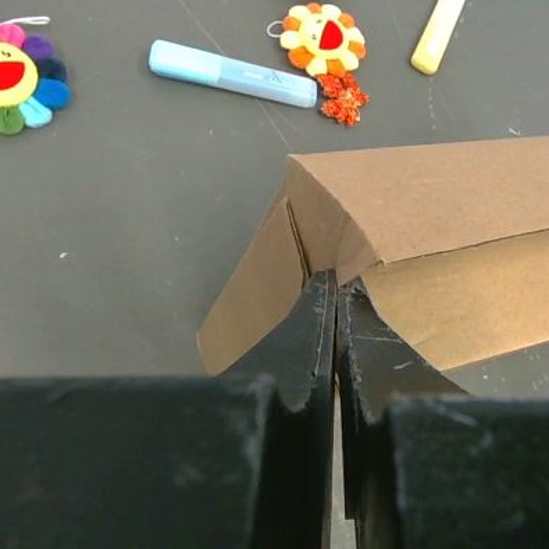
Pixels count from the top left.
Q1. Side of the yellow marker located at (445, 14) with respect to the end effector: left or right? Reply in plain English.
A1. Relative to my fingers, the yellow marker located at (445, 14) is on my right.

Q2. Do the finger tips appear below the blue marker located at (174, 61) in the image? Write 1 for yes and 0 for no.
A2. 1.

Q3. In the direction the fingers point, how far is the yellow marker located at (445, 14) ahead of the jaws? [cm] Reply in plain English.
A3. The remaining forward travel before the fingers are even with the yellow marker located at (445, 14) is 37.4 cm.

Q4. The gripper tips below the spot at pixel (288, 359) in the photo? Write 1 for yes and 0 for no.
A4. 0.

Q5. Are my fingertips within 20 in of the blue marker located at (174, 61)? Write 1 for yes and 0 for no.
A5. 1

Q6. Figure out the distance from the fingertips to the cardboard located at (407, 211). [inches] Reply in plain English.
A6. Distance from the claw tips to the cardboard located at (407, 211) is estimated at 1.1 in.

